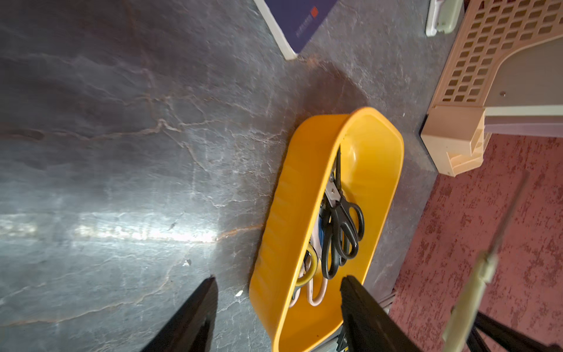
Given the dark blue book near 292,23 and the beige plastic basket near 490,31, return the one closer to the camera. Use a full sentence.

Weighing the dark blue book near 292,23 against the beige plastic basket near 490,31 for camera distance, the nearer is the dark blue book.

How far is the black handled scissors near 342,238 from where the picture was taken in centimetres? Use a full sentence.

The photo places the black handled scissors near 342,238 at a depth of 26 centimetres.

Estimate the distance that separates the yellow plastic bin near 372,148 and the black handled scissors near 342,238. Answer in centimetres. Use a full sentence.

Taking depth into account, the yellow plastic bin near 372,148 and the black handled scissors near 342,238 are 12 centimetres apart.

